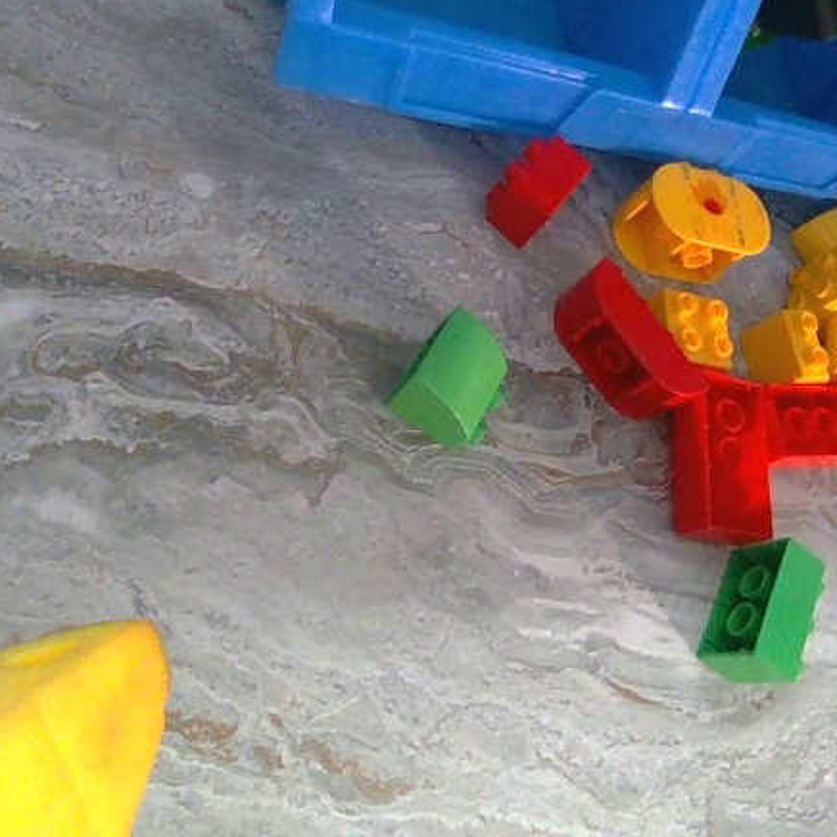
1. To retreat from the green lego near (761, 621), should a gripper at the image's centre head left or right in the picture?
left
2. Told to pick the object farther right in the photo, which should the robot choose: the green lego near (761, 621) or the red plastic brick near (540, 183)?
the green lego
